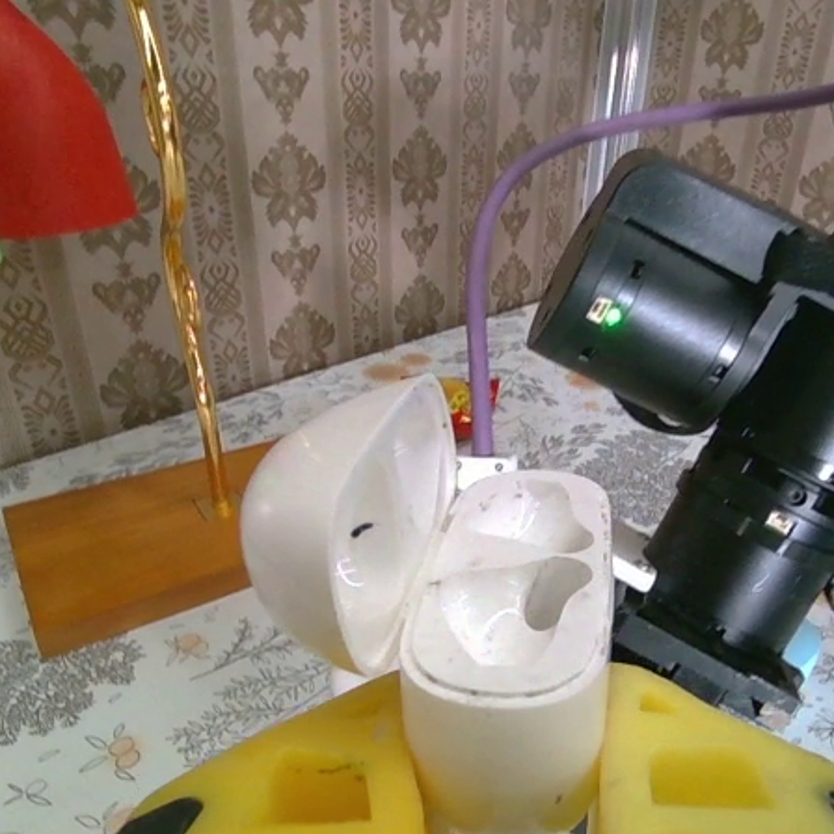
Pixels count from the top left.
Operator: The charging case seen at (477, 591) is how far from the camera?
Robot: Approx. 3.0 in.
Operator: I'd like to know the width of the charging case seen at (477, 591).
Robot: Approx. 1.7 in.
